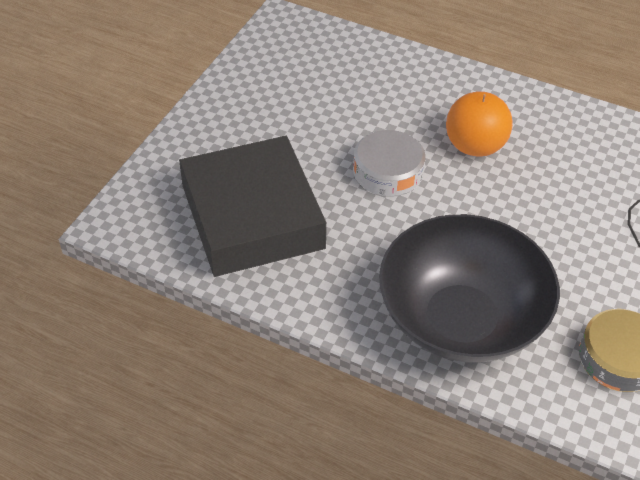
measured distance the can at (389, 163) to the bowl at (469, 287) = 0.18m
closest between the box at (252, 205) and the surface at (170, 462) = the box at (252, 205)
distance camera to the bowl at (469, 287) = 1.10m
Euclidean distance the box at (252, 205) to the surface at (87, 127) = 1.28m
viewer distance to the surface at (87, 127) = 2.29m
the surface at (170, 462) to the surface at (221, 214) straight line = 0.78m
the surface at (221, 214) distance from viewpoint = 1.11m
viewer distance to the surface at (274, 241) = 1.10m
